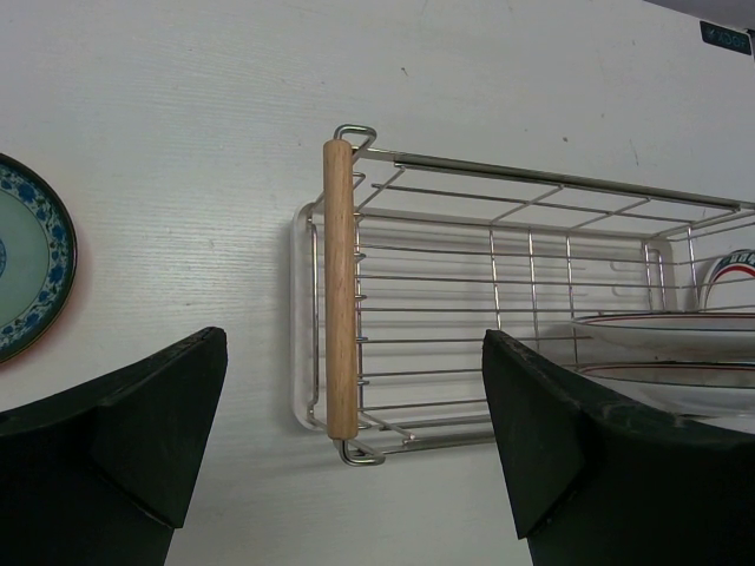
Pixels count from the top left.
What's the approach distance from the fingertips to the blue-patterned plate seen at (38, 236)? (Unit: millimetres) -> ~143 mm.
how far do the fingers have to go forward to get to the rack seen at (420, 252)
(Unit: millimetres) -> ~218 mm.
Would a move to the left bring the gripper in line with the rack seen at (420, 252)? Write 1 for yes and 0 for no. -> 0
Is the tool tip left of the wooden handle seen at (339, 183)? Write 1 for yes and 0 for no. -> 0
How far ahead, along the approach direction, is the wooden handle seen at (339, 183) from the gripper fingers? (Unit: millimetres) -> ~102 mm.
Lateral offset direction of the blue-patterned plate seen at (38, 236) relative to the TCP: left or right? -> Left.
